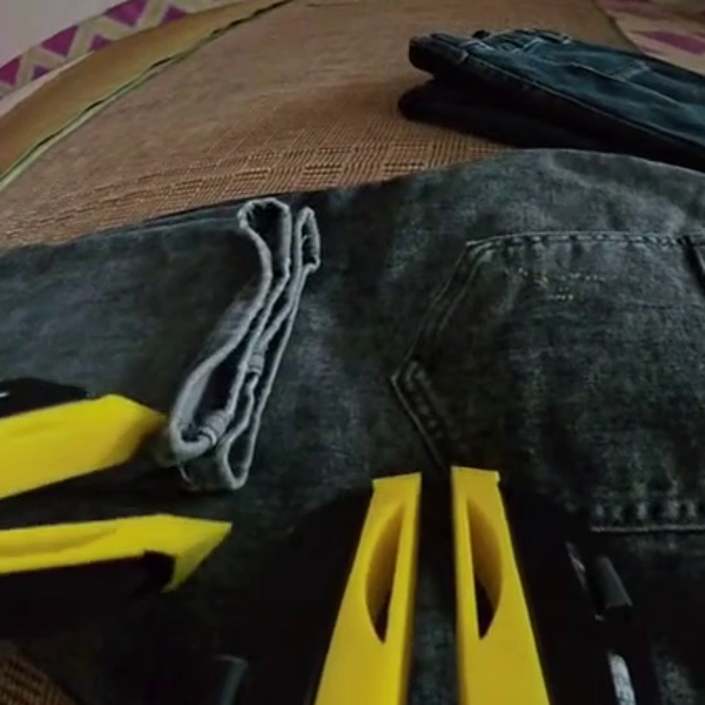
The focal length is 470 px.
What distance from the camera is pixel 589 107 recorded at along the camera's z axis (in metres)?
0.380

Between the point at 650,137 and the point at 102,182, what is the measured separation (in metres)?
0.664

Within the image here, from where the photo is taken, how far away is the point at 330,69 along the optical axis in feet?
2.621

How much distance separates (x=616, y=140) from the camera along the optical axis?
0.372 meters

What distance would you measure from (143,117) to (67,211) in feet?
1.125

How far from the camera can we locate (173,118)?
0.760m

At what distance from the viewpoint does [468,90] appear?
0.473 metres

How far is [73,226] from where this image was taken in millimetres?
542

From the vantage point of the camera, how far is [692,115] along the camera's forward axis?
0.351 metres

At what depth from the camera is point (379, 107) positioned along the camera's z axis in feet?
1.968

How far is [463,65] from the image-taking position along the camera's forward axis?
460 mm

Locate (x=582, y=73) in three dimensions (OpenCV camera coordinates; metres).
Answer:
(0.215, -0.301, 0.417)

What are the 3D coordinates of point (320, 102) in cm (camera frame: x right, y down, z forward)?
(-5.7, -36.3, 65.7)

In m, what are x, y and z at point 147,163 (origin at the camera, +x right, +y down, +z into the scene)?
(-0.287, -0.271, 0.626)
